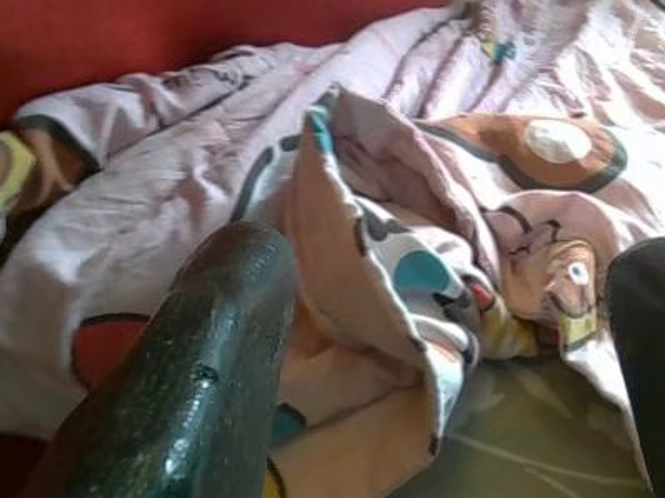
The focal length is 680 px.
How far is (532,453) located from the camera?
348 millimetres

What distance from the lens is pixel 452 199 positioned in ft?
1.220

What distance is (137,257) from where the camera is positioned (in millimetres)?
382

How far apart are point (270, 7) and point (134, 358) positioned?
19.29 inches

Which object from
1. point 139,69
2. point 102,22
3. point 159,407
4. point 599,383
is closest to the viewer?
point 159,407

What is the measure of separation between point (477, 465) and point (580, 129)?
0.231 m

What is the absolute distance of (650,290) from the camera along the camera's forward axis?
0.279 feet

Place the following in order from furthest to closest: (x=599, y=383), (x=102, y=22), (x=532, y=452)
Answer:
(x=102, y=22), (x=532, y=452), (x=599, y=383)

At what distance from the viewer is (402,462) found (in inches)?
12.66

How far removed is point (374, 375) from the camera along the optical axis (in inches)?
13.17

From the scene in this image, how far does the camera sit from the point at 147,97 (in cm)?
43.3

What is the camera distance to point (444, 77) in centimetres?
57.8

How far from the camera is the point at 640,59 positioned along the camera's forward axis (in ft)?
2.327

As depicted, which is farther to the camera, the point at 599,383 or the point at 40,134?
the point at 40,134

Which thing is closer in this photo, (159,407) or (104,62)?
(159,407)

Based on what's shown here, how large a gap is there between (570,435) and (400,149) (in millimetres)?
184

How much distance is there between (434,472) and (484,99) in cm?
34.9

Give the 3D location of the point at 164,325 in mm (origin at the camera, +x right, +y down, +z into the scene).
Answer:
(-18, 8, 73)

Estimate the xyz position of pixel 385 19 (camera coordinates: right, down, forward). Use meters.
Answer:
(0.054, -0.236, 0.675)

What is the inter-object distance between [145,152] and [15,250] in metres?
0.094

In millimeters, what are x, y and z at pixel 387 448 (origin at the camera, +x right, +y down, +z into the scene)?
(27, 98, 327)

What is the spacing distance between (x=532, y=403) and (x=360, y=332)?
0.393 feet

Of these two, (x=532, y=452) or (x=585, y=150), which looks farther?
(x=585, y=150)
